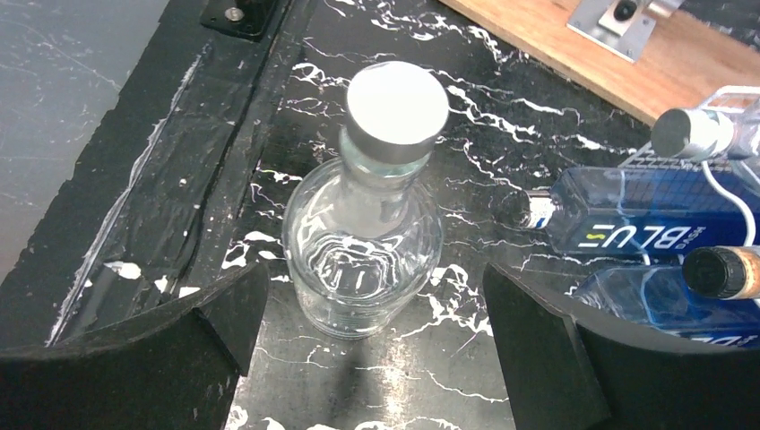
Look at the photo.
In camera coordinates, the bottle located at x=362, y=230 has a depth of 18.3 cm.
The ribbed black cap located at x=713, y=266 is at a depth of 21.0 cm.
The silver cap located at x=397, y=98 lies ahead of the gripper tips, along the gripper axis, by 2.7 cm.
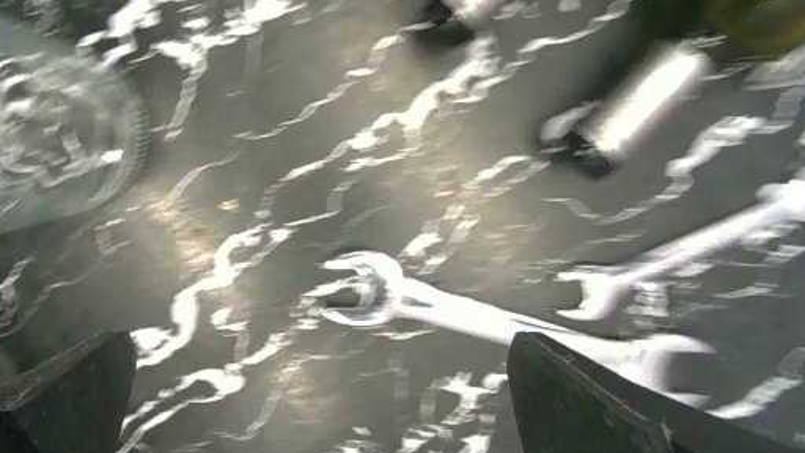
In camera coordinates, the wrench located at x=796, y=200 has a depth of 37.6 cm.
